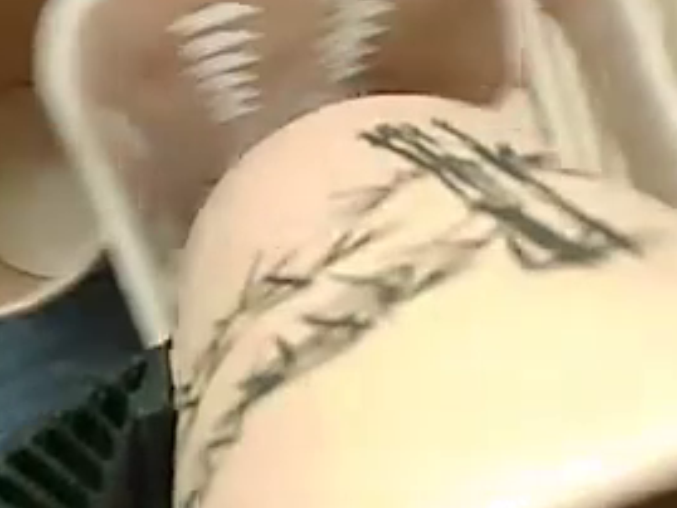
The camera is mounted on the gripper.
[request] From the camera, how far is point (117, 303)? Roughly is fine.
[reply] 30 centimeters
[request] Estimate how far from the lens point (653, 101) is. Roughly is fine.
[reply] 29 centimeters
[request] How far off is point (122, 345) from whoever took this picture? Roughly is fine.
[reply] 29 centimeters
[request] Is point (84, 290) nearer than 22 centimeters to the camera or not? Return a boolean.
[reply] False
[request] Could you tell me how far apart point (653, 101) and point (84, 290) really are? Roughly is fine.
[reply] 15 centimeters
